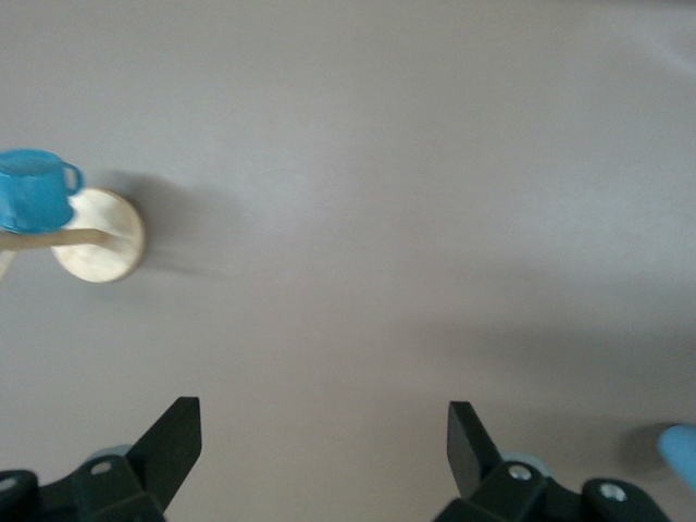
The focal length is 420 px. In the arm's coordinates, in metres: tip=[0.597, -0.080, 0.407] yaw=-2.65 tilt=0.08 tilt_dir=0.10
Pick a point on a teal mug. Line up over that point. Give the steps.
Teal mug: pixel (33, 186)
Spot straight below the gripper: (366, 293)
Offset right in the picture ≈ -0.331 m
Offset up in the picture ≈ 0.134 m
Picture right, in the arm's axes = (cos(yaw), sin(yaw)) = (cos(-2.65), sin(-2.65)) = (-0.882, -0.472)
Picture up, in the arm's axes = (-sin(yaw), cos(yaw)) = (0.472, -0.882)
Move = offset right × picture right + offset up × picture up = -0.331 × (-0.882, -0.472) + 0.134 × (0.472, -0.882) = (0.355, 0.038) m
Goal = tip + move = (0.597, -0.080) + (0.355, 0.038) = (0.952, -0.042) m
Length of the move = √(0.355² + 0.038²) = 0.357 m
Lined up already (within 0.02 m)? 0.357 ≥ 0.02, so no
